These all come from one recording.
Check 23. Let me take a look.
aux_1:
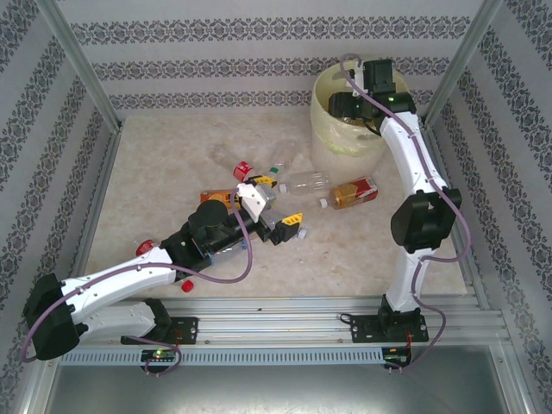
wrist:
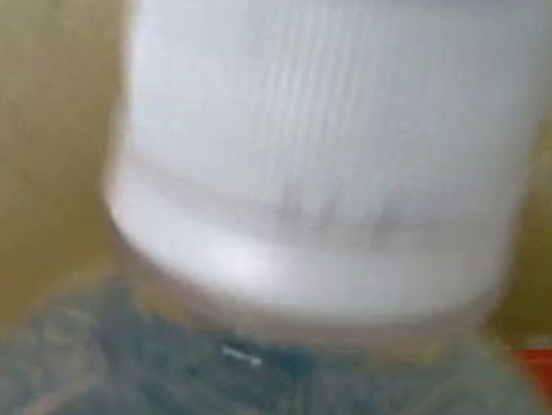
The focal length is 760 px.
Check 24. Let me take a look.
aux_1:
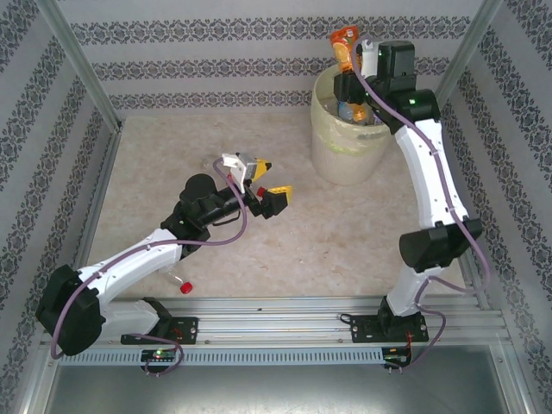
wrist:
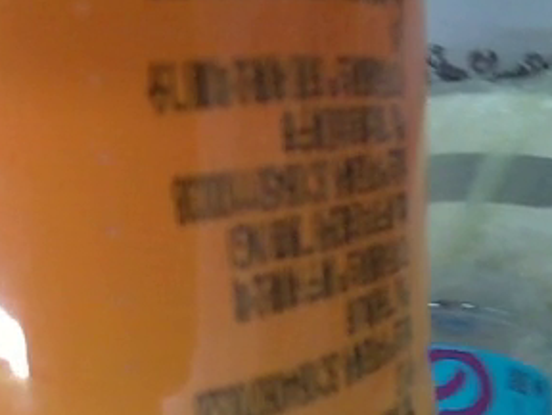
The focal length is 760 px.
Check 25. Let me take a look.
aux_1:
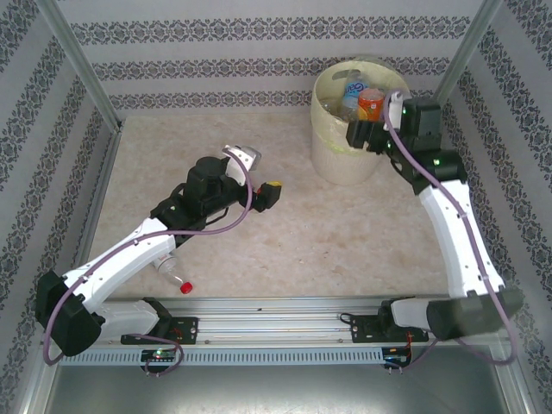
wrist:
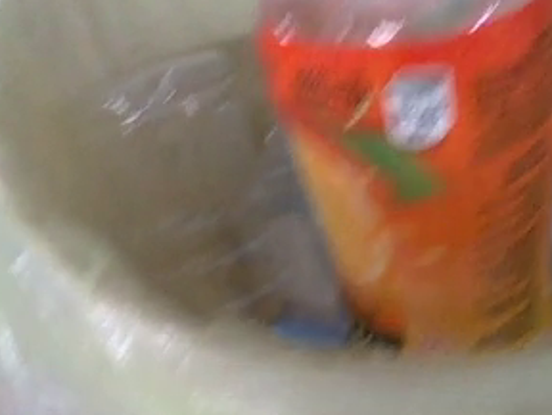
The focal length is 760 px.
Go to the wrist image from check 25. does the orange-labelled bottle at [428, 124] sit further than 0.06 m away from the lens Yes.
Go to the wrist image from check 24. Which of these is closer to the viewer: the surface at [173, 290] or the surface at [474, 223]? The surface at [173, 290].
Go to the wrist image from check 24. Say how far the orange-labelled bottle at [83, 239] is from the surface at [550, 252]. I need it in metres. 0.300 m.
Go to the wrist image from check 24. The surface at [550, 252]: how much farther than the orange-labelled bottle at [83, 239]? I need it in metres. 0.271 m.
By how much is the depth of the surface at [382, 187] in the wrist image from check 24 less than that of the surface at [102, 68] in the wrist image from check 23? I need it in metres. 0.101 m.
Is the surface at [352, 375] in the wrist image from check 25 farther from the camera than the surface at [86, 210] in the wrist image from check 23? No.
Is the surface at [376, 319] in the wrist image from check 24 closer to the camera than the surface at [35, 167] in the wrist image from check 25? Yes.
